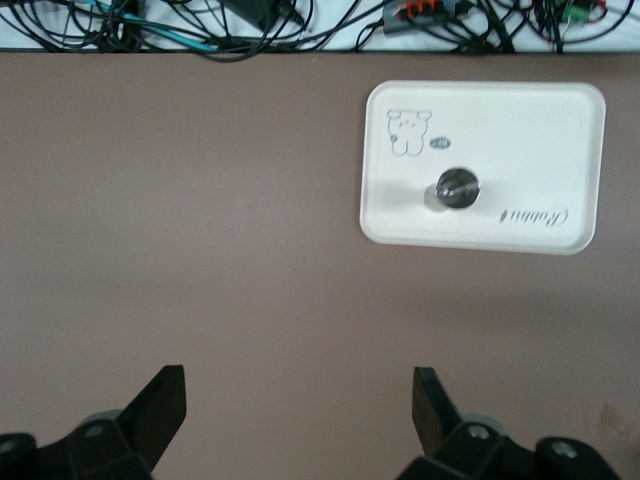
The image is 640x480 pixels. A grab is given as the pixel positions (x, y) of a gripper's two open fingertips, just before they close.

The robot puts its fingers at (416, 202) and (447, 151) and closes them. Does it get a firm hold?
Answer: No

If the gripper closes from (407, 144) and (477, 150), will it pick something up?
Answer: No

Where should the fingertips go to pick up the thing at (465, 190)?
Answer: [[441, 164], [466, 217]]

